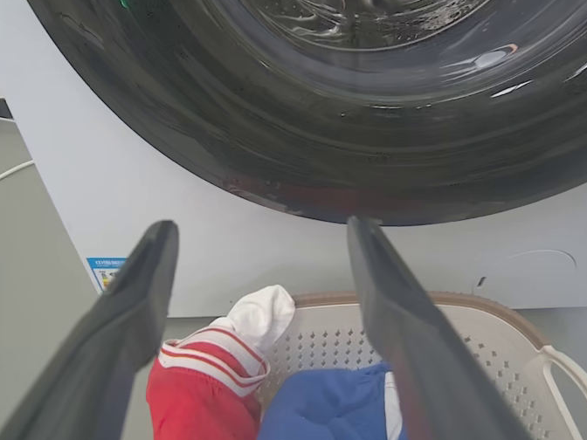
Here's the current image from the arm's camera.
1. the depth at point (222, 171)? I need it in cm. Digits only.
33.5
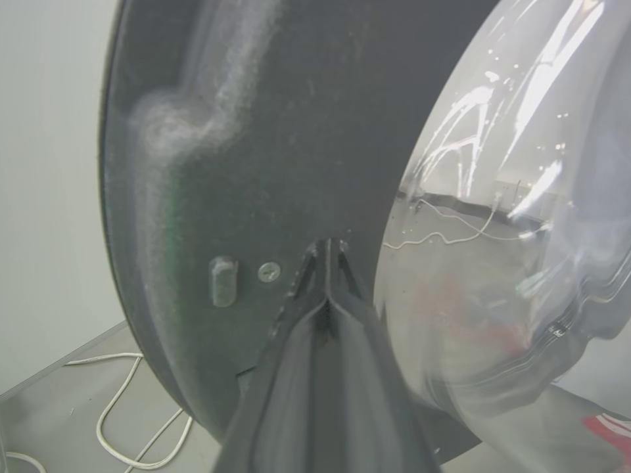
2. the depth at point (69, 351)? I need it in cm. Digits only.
76.6
